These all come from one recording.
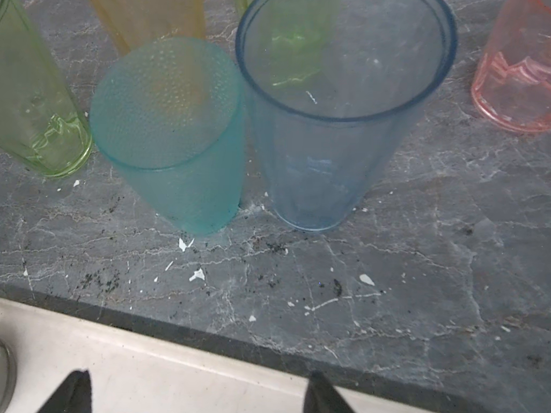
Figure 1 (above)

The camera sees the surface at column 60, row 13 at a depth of 36 centimetres.
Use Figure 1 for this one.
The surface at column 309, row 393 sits 10 centimetres from the camera.
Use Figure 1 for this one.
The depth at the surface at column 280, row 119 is 14 centimetres.
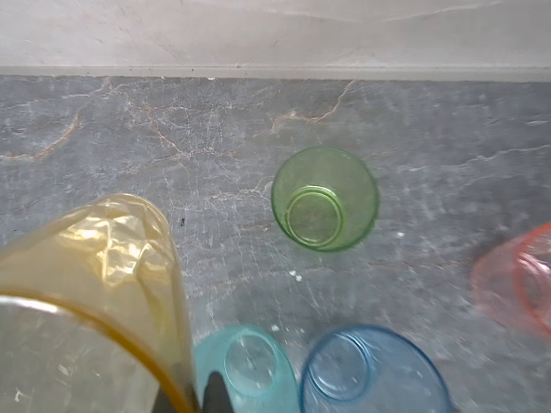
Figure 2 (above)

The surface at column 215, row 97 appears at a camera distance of 43 centimetres.
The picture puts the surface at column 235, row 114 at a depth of 42 centimetres.
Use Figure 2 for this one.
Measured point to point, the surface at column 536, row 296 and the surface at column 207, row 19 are 40 centimetres apart.
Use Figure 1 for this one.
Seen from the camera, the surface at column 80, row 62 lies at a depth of 33 centimetres.
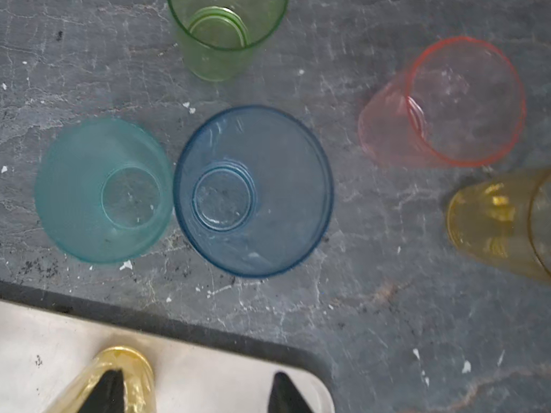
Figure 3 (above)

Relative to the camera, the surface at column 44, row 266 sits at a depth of 28 centimetres.
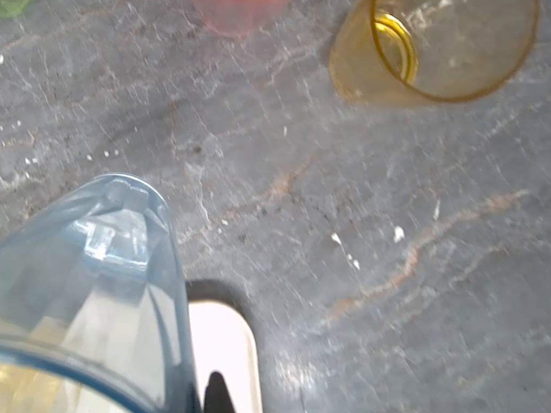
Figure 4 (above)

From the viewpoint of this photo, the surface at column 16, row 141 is 24 centimetres away.
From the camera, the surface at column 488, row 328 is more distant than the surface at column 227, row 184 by 5 centimetres.
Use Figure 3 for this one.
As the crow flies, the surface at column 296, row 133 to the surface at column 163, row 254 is 17 centimetres.
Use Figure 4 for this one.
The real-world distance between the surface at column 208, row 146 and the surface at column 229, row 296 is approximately 11 centimetres.
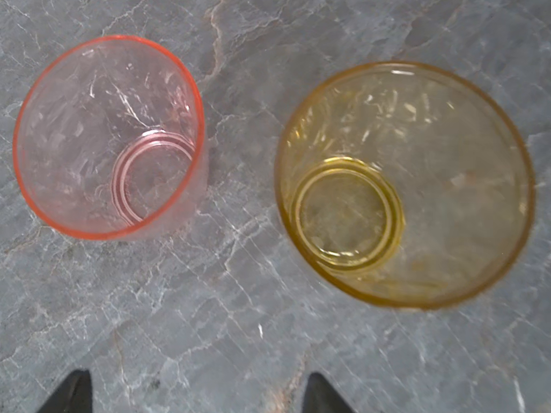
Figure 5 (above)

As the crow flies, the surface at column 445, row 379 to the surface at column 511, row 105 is 15 centimetres.
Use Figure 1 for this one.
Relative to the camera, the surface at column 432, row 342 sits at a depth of 24 centimetres.
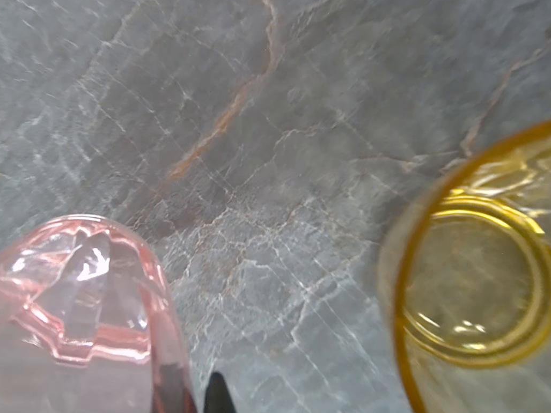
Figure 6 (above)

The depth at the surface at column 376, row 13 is 18 centimetres.
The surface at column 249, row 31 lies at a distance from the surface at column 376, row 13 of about 6 centimetres.
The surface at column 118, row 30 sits 19 centimetres from the camera.
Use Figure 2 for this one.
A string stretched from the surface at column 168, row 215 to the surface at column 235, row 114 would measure 14 centimetres.
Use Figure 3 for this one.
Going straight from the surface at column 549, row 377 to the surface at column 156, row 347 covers 36 centimetres.
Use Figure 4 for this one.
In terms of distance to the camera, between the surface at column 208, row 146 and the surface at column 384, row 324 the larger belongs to the surface at column 384, row 324.
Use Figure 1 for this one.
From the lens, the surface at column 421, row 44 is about 16 centimetres away.
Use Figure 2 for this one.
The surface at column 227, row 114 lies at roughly 42 centimetres from the camera.
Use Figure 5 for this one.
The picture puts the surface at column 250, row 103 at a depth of 24 centimetres.
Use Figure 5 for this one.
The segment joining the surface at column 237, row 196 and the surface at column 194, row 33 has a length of 12 centimetres.
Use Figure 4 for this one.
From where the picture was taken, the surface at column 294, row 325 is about 29 centimetres away.
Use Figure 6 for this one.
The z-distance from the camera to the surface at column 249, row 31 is 19 centimetres.
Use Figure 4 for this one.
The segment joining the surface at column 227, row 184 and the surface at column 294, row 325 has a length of 11 centimetres.
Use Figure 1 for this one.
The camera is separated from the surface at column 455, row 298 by 25 centimetres.
